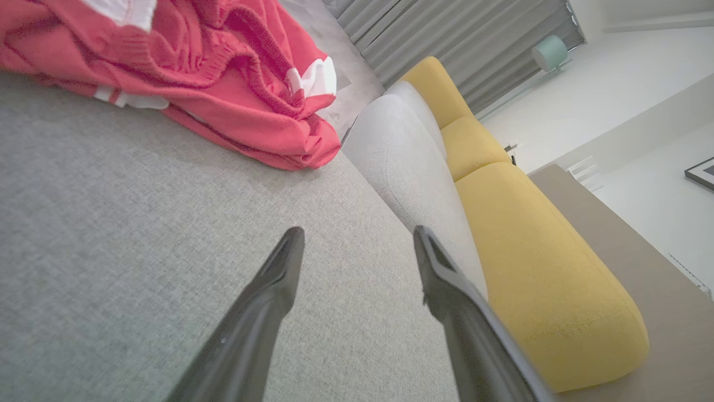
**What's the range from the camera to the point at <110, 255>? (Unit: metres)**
0.12 metres

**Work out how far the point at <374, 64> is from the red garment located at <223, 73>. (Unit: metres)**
3.52 metres

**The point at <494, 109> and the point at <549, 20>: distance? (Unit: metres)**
1.03 metres

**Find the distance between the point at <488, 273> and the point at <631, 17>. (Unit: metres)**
3.23 metres

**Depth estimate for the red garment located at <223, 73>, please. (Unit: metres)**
0.19 metres

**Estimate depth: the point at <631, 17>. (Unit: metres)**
2.35 metres

